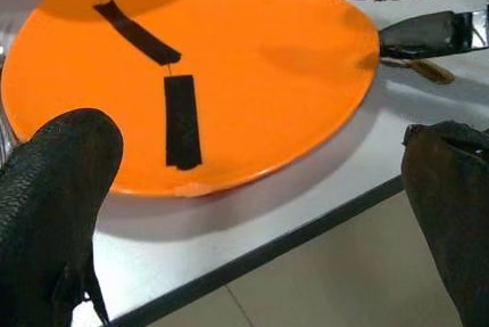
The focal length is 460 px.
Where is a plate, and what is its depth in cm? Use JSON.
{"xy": [224, 75], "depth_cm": 27.7}
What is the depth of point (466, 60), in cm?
29.9
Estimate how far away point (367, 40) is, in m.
0.286
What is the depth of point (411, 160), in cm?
9.6
